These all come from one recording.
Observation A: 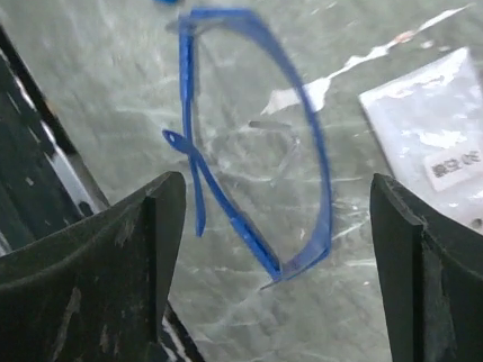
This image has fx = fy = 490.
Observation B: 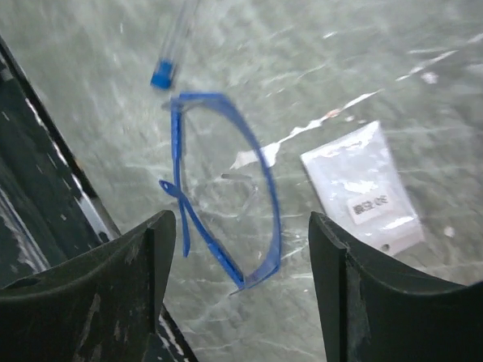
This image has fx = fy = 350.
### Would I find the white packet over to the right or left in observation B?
right

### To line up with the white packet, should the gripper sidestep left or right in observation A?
right

